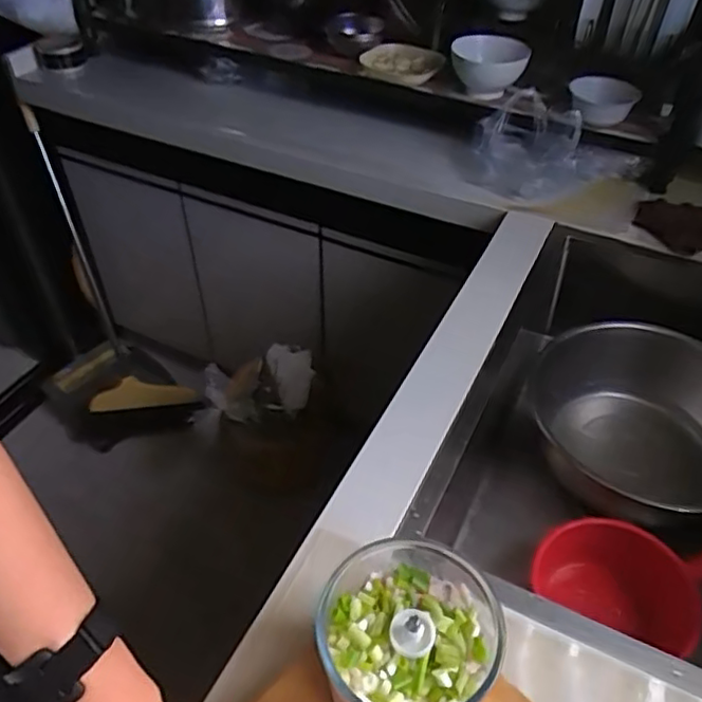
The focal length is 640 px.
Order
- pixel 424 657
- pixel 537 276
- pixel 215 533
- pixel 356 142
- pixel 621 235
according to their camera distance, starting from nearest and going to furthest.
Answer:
1. pixel 424 657
2. pixel 621 235
3. pixel 537 276
4. pixel 356 142
5. pixel 215 533

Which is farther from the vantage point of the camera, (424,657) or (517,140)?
(517,140)

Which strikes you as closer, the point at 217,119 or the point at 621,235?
the point at 621,235

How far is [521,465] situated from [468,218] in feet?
1.323

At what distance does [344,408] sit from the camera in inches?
54.60

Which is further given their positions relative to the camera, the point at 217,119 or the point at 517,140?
the point at 217,119

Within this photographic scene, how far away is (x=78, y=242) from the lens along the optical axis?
1.575 meters

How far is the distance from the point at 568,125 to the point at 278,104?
554mm

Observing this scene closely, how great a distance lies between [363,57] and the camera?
115.0cm

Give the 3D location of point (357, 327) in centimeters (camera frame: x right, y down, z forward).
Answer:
(1.6, -5.3, 142.4)

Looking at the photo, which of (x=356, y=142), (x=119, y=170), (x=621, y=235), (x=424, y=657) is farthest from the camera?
(x=119, y=170)

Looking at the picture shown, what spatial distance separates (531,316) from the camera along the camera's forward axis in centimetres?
106.9

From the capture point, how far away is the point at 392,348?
1.406m

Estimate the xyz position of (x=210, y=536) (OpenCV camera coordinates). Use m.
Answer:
(-0.347, 0.461, 1.596)

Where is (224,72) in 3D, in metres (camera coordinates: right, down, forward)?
(-0.247, -0.546, 1.272)

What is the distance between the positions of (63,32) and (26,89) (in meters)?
0.140

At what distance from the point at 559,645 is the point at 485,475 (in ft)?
1.315

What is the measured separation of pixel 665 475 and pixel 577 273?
33.3 cm

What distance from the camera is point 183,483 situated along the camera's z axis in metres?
1.625

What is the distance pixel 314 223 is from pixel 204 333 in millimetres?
579

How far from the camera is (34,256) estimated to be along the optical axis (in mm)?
1532

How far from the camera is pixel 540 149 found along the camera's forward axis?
1.060 m

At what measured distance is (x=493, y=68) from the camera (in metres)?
1.015
